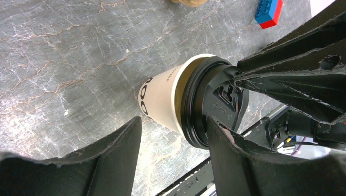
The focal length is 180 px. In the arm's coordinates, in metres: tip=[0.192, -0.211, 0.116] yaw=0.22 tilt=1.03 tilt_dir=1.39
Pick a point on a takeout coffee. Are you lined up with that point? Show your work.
Takeout coffee: pixel (163, 104)
Going straight down, the gripper lands at: (173, 120)
Offset right in the image ≈ 0.000 m
Offset up in the image ≈ 0.012 m
Image right, in the arm's axes = (cos(yaw), sin(yaw)) = (cos(0.22), sin(0.22)) = (0.976, 0.218)
Image up, in the arm's axes = (-sin(yaw), cos(yaw)) = (-0.218, 0.976)
Move = offset right * image right + offset up * image up = 0.000 * (0.976, 0.218) + 0.012 * (-0.218, 0.976) = (-0.003, 0.012) m
Target = tip + move = (0.192, -0.211) + (-0.003, 0.012) = (0.189, -0.199) m
Distance to move = sqrt((-0.003)^2 + 0.012^2) = 0.012 m
Lined up (within 0.02 m)? 0.012 < 0.02, so yes
